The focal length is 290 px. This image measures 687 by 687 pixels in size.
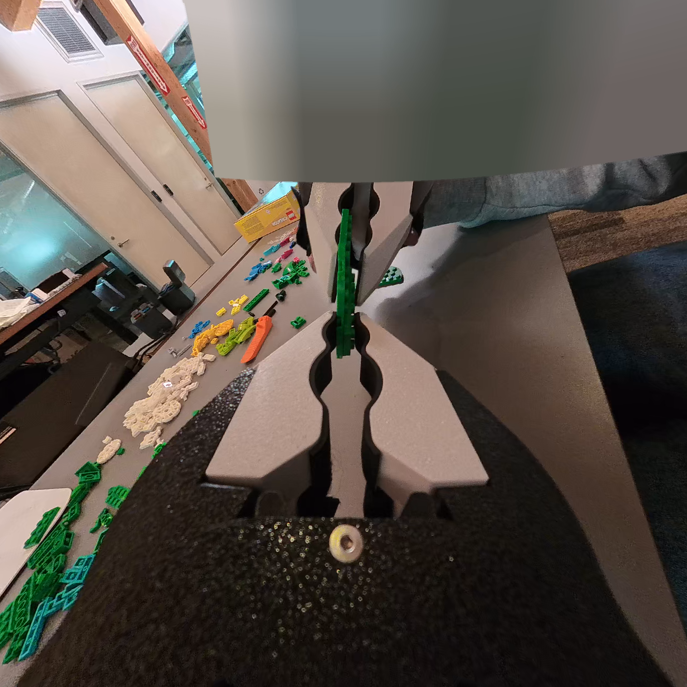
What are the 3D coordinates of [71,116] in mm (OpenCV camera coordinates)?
(-3144, -2627, 3335)

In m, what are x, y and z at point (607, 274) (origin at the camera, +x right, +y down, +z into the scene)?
(0.292, -0.076, 0.319)

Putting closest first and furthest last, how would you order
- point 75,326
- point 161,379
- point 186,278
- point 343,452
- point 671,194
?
point 343,452 → point 671,194 → point 161,379 → point 75,326 → point 186,278

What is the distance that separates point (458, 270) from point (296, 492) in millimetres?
240

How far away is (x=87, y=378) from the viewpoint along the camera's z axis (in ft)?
1.689

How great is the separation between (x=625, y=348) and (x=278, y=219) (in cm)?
68.8

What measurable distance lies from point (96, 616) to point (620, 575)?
14.6 centimetres

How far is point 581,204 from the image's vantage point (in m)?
0.247

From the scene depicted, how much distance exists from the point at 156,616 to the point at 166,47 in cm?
603.9

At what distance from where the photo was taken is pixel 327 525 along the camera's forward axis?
0.170 ft

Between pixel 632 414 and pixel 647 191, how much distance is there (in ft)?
0.672

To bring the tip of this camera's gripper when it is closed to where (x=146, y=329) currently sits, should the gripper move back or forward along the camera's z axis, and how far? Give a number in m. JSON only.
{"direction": "forward", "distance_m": 0.398}

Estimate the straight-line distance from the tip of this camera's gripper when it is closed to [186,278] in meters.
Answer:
4.800

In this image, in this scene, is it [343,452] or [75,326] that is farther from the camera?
[75,326]

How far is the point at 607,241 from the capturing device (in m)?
1.130

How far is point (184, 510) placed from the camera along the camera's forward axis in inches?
2.26

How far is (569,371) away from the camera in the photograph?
151 millimetres

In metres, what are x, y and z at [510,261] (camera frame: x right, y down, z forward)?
(0.135, -0.067, 0.233)

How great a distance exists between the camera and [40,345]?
1.311 metres

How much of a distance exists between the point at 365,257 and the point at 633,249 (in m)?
1.407

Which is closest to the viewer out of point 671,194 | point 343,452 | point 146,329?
point 343,452

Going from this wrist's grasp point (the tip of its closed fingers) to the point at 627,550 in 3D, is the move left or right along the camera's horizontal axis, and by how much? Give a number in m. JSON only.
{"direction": "right", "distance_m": 0.098}

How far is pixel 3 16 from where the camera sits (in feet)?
9.342

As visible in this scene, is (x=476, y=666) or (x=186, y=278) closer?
(x=476, y=666)

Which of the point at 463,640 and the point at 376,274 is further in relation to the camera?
the point at 376,274

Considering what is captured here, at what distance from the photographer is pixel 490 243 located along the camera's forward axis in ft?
0.861

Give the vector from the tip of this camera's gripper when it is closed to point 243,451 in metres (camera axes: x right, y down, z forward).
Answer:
(-0.024, 0.041, -0.083)
